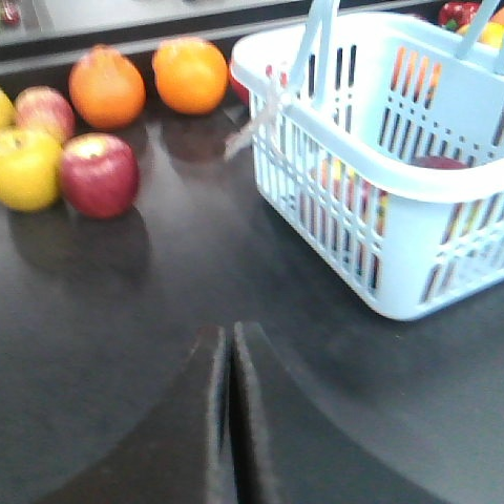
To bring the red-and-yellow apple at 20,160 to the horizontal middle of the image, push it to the right.
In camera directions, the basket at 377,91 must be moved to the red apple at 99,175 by 28.1 cm to the left, 9.6 cm down and 6.1 cm back.
